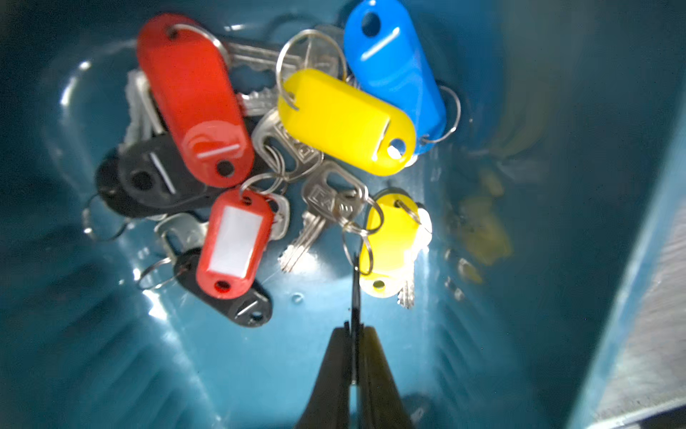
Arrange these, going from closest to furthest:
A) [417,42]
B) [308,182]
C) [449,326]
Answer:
[417,42]
[308,182]
[449,326]

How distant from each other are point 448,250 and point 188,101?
0.11m

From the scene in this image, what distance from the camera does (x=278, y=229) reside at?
9.8cm

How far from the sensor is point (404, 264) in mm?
108

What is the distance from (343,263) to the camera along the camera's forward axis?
0.11 meters

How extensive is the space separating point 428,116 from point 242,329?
123 millimetres

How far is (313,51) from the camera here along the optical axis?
0.08m

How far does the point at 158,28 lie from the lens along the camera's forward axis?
0.07 meters

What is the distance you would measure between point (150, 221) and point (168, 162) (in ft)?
0.11

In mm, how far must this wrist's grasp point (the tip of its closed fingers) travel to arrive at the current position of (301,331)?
37

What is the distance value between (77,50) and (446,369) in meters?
0.19

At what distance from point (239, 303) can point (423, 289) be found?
89 mm

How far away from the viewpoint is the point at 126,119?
84 millimetres

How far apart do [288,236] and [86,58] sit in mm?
86

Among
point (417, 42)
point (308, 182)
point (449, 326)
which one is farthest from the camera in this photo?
point (449, 326)

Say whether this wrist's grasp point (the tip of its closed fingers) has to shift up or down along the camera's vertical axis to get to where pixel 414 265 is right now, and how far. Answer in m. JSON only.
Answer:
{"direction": "up", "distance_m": 0.025}

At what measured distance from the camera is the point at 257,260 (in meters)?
0.10

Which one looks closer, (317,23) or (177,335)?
(317,23)

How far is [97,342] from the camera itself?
0.10 meters

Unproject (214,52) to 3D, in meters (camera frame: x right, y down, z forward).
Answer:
(-0.040, -0.044, 0.072)

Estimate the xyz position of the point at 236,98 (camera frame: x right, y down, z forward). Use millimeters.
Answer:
(-37, -34, 80)

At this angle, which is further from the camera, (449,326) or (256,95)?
(449,326)

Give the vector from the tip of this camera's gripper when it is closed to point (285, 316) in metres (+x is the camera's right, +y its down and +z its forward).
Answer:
(-0.031, 0.000, 0.023)

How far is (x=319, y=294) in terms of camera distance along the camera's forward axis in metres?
0.12

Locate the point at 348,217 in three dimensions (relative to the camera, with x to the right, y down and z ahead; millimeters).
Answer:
(0, 4, 99)

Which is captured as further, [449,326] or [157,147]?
[449,326]

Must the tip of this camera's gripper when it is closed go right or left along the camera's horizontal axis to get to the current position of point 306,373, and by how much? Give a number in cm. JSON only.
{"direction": "left", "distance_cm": 2.3}
